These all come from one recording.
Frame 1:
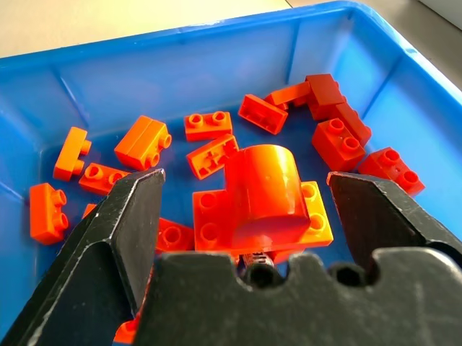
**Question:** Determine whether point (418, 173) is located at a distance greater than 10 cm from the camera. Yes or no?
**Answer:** Yes.

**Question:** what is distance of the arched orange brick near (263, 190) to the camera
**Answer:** It's 9.9 cm away.

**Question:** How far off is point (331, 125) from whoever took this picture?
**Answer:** Roughly 18.4 cm from the viewpoint.

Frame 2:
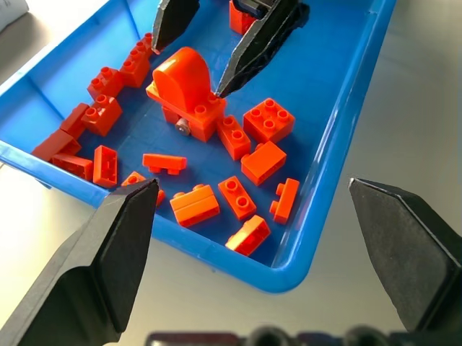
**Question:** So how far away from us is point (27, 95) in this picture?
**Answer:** About 19.5 cm from the camera.

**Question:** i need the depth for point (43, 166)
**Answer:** Depth: 15.7 cm.

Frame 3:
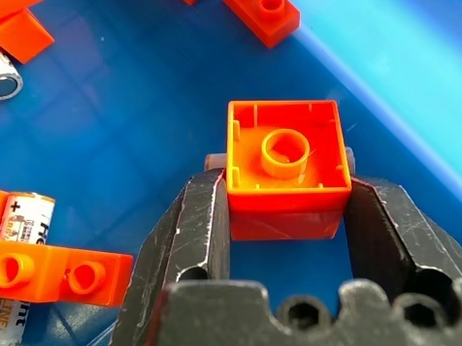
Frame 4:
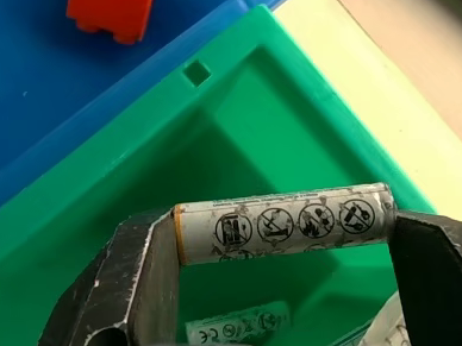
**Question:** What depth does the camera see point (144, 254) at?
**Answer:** 7.5 cm, roughly.

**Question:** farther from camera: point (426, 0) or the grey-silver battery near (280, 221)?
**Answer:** My answer is point (426, 0).

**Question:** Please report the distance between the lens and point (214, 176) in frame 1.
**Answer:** 18.1 cm or so.

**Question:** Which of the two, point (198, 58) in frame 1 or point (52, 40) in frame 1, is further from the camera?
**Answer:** That's point (52, 40) in frame 1.

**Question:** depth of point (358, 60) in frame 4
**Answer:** Looks like 22.9 cm.

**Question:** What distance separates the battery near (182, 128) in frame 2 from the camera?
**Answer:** Around 22.3 cm.

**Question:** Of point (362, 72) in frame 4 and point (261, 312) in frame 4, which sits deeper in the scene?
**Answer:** Point (362, 72) in frame 4, by depth.

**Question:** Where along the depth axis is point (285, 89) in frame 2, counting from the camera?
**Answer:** 25.3 cm.

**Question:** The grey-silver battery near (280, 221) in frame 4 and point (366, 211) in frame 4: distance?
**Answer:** Somewhere around 1.9 cm.

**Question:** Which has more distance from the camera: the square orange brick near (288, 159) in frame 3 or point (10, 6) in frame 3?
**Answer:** Point (10, 6) in frame 3 sits farther back.

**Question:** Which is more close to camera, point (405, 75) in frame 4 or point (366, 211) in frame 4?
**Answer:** It's point (366, 211) in frame 4.

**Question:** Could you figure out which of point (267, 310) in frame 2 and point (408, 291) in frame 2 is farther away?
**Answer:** Point (267, 310) in frame 2.

